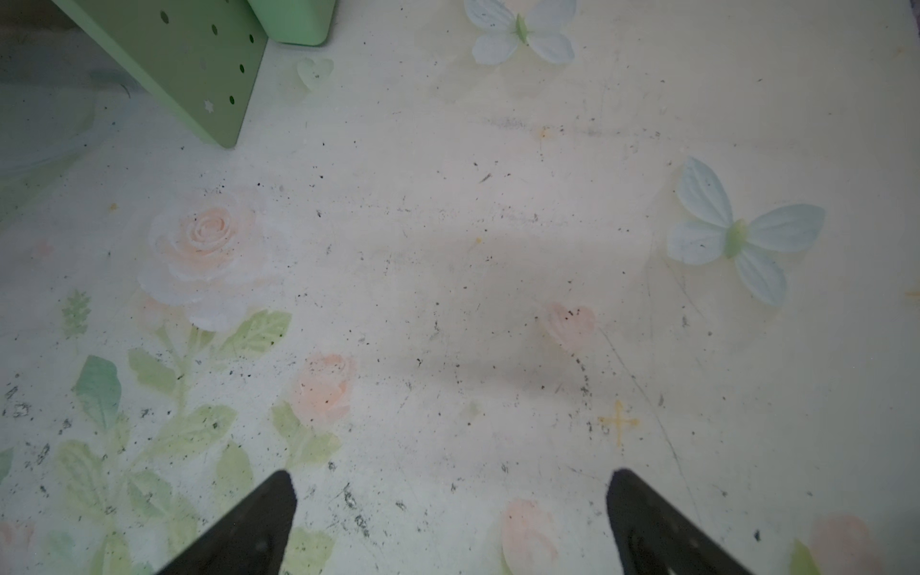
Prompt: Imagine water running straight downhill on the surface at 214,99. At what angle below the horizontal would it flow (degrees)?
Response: 87

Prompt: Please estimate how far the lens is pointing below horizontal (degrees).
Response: 73

